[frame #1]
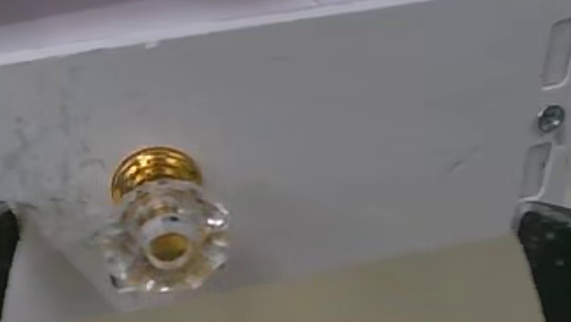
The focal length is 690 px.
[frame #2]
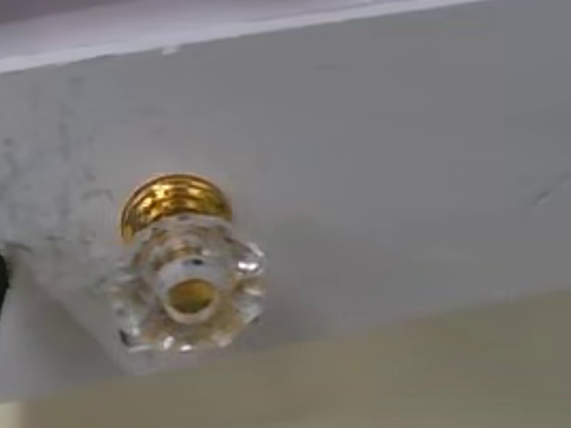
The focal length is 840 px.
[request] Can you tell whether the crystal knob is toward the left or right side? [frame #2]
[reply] Left.
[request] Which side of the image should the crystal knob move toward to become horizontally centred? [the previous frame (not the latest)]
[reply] Right.
